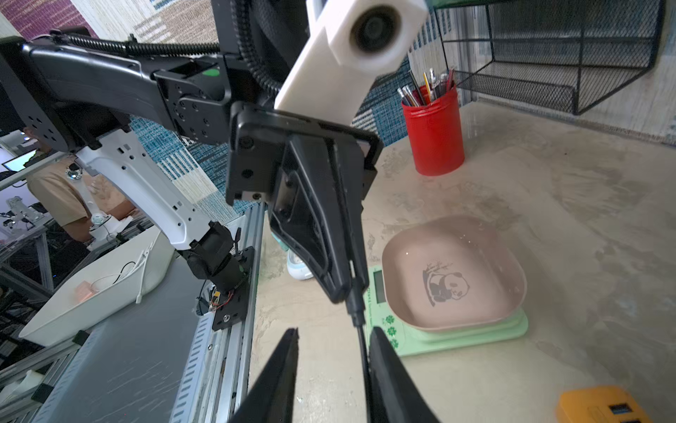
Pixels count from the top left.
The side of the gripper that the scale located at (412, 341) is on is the right.
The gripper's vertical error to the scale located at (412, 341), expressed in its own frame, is 19.2 centimetres down.
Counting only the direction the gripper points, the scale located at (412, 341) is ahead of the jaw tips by 14.3 centimetres.
